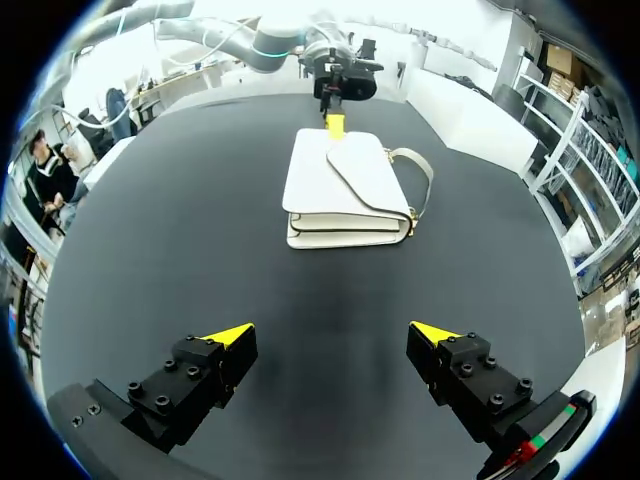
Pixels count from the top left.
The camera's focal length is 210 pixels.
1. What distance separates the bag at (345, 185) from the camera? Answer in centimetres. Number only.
22.0
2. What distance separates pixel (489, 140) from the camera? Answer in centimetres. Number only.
37.4
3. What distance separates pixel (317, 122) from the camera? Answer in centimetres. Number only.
41.1
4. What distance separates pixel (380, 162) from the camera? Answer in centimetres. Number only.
25.4
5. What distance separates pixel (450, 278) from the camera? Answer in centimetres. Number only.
22.9
